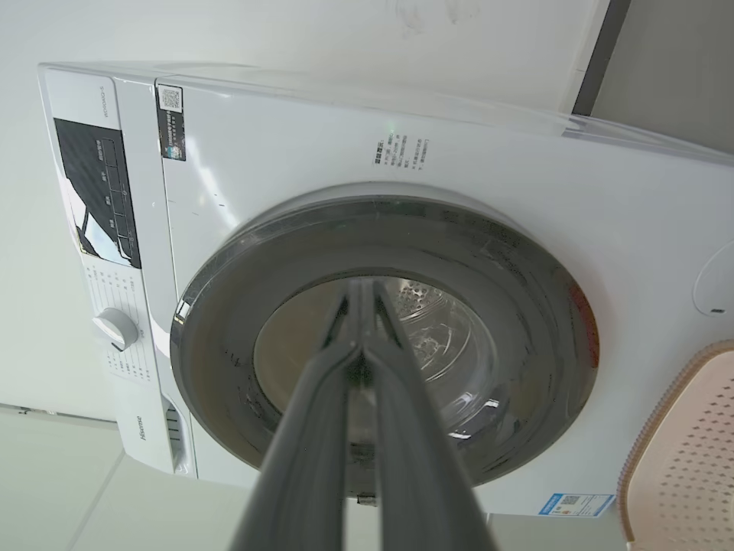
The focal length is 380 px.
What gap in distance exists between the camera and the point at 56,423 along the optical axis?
120.4cm

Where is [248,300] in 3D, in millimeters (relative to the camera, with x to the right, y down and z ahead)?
(-126, 26, 396)

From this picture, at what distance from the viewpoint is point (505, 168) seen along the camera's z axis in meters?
0.366

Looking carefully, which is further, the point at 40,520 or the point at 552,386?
the point at 40,520

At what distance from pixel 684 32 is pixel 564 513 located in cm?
86.8

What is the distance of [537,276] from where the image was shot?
1.200 feet

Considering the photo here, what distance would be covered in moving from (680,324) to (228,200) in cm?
54.5

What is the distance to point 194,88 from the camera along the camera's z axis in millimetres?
331

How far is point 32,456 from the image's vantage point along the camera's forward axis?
1094mm

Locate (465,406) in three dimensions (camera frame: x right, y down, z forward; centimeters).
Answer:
(13.6, 18.4, 53.8)

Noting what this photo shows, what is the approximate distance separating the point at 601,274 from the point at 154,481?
48.65 inches

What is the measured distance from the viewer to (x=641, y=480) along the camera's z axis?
484mm

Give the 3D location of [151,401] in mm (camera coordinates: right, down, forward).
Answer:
(-313, 182, 537)

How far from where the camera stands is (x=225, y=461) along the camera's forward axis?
592mm

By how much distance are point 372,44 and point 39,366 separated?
135.1cm

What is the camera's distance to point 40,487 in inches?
40.09

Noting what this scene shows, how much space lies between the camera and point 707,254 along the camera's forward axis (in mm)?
416

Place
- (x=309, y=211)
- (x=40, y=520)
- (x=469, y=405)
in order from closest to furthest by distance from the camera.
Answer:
(x=309, y=211)
(x=469, y=405)
(x=40, y=520)

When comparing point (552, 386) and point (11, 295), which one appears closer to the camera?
point (552, 386)

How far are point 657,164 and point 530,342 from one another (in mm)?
214

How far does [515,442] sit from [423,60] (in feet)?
2.548

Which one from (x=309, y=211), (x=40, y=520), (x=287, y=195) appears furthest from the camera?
(x=40, y=520)

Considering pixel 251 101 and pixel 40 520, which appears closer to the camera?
pixel 251 101
